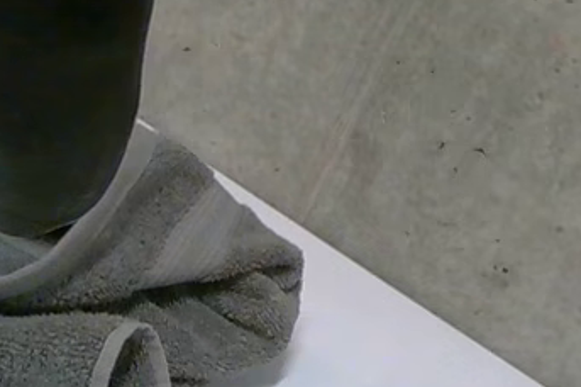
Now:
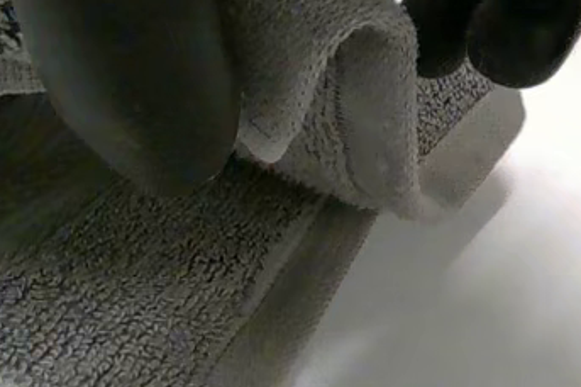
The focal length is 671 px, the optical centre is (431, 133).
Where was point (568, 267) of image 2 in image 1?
out of view
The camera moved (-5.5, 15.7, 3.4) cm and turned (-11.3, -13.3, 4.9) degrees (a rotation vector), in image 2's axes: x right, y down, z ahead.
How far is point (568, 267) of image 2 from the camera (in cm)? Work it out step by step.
Match in image 1: out of view, so can't triangulate
Depth by eye: about 22.1 cm
